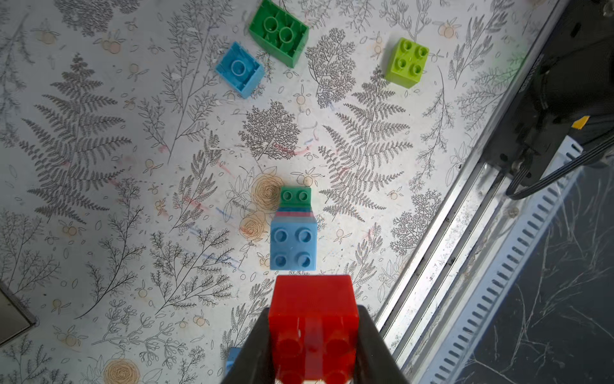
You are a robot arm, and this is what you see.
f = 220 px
Input: Sweeping your eyes across this photo in one direction, from which side, right or left, should you start so that the lime brick at (410,55) is seen before the light blue brick at (240,69)?
Output: Right.
Input: If someone behind the camera can't find the lime brick at (410,55), should I say check to the left or right of the light blue brick at (240,69)?
Output: Right.
